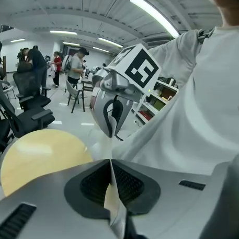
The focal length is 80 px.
I want to know how far the spot at pixel (131,79) is from the spot at pixel (101,111). In cm, please. Roughly is fine.
8 centimetres
I want to know how far the spot at pixel (47,119) is from the spot at pixel (147,89). In cm, please. Roughly is fine.
125 centimetres
I want to know how far the spot at pixel (89,100) is from the spot at pixel (59,104). In cm, please. Roughly is fine.
103 centimetres
whats closer to the camera the spot at pixel (129,67) or the spot at pixel (101,111)
the spot at pixel (129,67)
